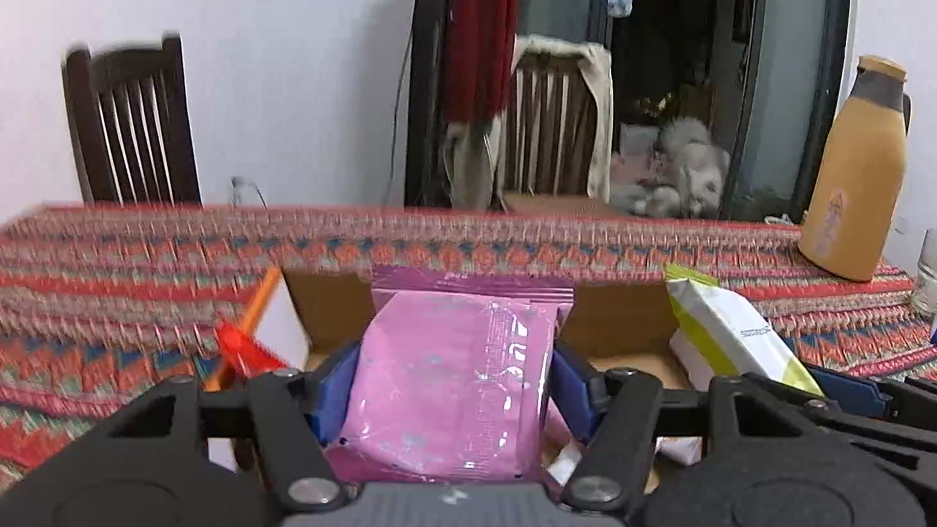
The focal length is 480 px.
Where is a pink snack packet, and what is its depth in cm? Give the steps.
Location: (457, 382)
Opposite edges: (358, 362), (546, 398)
Size in the image = sqrt((546 - 358)^2 + (398 - 362)^2) = 191 px
Real size: about 5.3 cm
Depth = focal length * real size / size in the image = 480 * 5.3 / 191 = 13.3 cm
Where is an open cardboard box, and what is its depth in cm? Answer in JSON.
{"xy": [328, 311], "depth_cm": 33.3}
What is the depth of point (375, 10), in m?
1.66
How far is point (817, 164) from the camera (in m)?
2.17
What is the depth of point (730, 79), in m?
3.13
